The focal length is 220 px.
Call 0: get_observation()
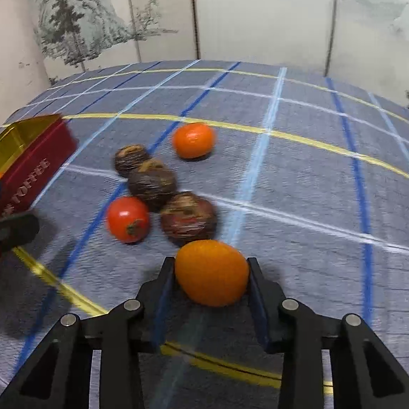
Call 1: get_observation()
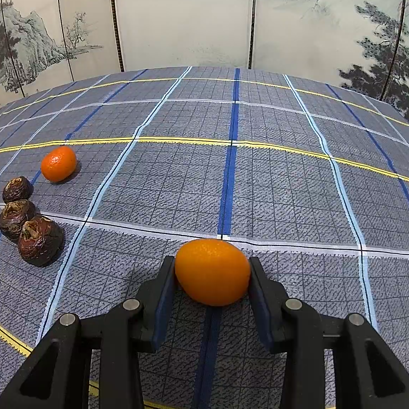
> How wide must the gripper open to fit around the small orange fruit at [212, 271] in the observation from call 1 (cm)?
about 4 cm
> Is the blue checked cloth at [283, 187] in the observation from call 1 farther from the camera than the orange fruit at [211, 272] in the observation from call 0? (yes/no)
yes
